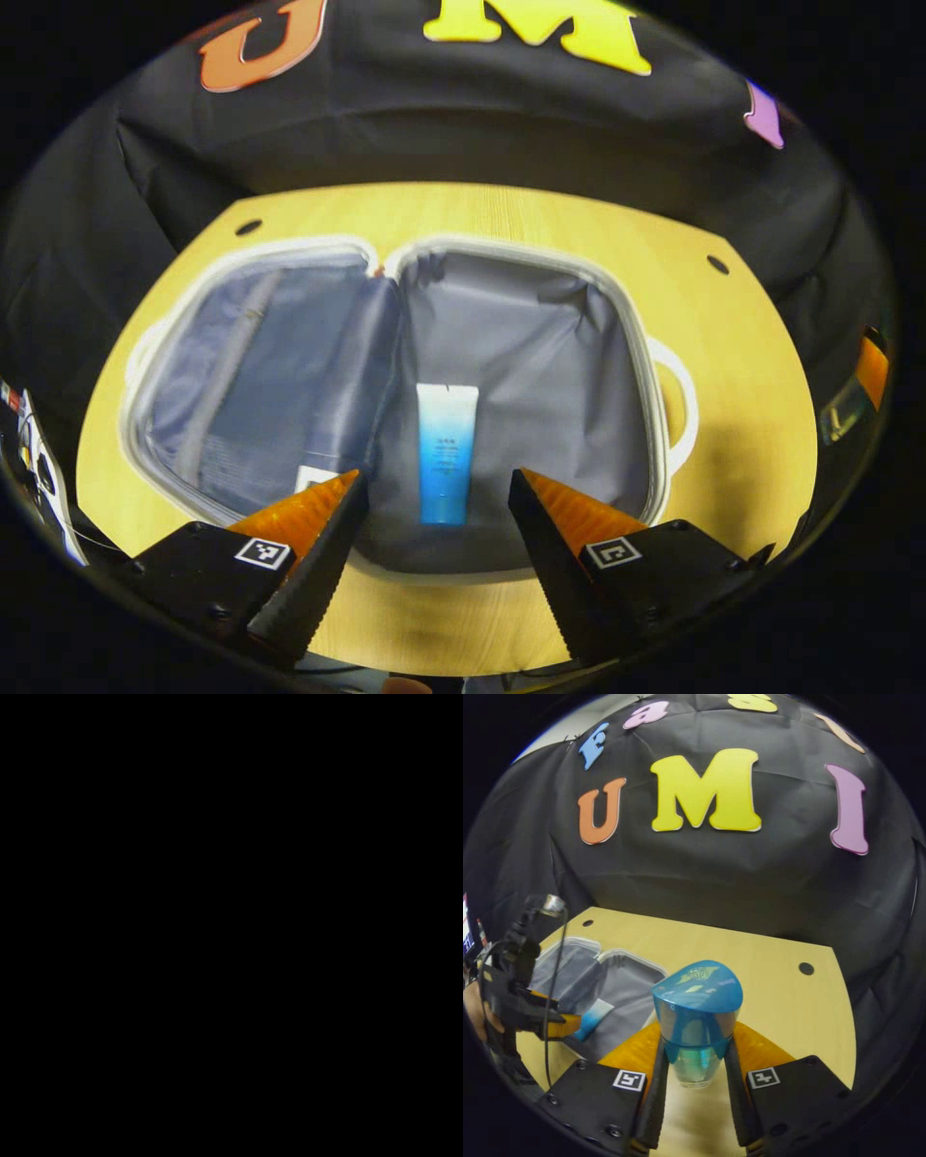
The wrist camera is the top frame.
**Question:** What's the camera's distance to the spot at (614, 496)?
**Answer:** 6.9in

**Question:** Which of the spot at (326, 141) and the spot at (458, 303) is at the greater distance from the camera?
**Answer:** the spot at (326, 141)

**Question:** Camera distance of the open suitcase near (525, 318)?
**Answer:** 11.2in

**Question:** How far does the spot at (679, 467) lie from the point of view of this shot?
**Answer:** 8.1in

